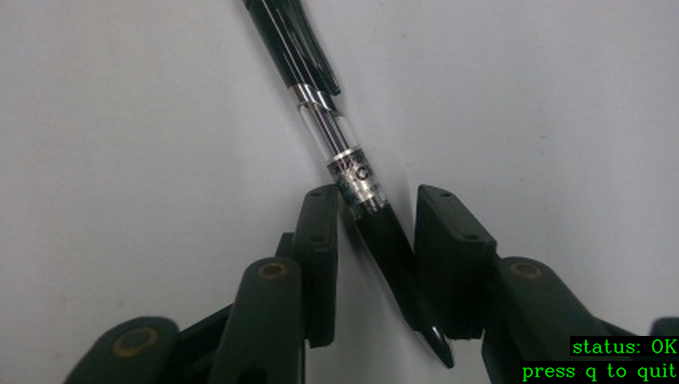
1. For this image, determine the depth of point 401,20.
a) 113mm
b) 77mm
a)
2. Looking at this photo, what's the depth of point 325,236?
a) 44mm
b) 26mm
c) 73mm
c)
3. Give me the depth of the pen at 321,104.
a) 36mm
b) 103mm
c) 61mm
b)
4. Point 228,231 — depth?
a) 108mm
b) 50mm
a)
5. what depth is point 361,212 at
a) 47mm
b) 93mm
b)
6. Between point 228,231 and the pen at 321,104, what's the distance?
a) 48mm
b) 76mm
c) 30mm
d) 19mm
a)
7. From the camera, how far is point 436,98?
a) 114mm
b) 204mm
a)
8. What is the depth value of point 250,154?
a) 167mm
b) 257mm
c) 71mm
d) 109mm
d)
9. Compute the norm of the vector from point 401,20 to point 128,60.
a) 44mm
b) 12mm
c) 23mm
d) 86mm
d)
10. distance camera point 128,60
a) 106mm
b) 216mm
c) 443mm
a)
